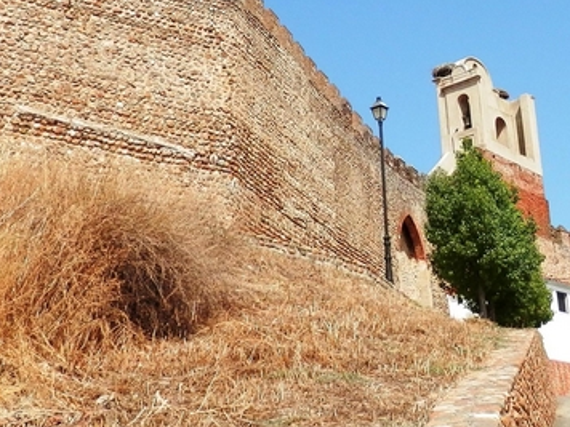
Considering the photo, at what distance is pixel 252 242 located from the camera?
1625 centimetres

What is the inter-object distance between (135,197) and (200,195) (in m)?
6.55

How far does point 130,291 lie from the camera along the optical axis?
1022 centimetres

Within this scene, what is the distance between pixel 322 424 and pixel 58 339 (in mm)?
2806

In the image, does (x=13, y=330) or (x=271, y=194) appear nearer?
(x=13, y=330)

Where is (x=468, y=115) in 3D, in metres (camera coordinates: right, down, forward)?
(7.28, -3.88, 38.01)

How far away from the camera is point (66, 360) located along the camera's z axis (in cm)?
883

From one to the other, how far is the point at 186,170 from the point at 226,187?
2.52 ft

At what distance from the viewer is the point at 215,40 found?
1878 centimetres

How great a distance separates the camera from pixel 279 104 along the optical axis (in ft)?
67.1

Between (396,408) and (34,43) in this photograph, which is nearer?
(396,408)

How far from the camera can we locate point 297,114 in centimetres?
2124

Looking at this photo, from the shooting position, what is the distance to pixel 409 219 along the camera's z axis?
28455mm

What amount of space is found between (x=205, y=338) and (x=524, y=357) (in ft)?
11.6

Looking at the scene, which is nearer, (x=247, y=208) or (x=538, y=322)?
(x=247, y=208)

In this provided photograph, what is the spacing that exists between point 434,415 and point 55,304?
3.88m

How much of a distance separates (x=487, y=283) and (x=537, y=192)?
46.5 ft

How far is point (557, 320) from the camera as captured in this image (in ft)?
105

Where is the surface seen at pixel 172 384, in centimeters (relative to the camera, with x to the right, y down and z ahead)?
(-95, 147, 859)

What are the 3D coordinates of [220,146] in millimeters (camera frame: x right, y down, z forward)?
(-1150, -1227, 17983)

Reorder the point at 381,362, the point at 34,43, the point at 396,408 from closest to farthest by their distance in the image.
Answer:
the point at 396,408 → the point at 381,362 → the point at 34,43

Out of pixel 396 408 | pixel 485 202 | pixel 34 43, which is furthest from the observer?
pixel 485 202

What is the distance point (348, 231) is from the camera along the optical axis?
2303 centimetres
